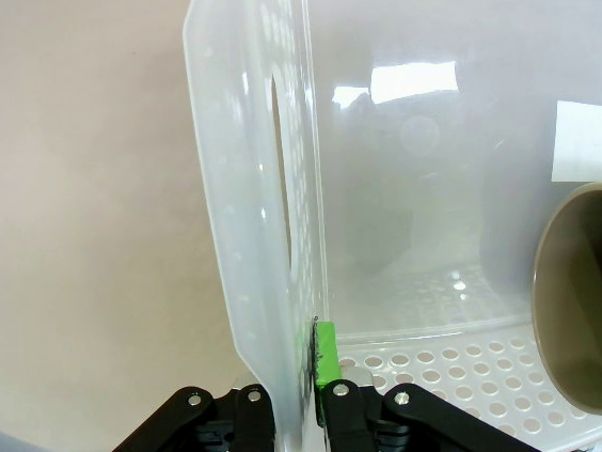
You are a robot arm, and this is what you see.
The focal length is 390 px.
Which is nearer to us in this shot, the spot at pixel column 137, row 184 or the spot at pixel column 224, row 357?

the spot at pixel column 137, row 184

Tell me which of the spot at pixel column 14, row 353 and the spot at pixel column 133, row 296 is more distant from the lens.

the spot at pixel column 14, row 353

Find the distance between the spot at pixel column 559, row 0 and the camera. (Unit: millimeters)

140 millimeters

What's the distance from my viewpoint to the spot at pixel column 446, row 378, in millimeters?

185 millimeters

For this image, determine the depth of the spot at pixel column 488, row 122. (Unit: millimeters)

171 millimeters

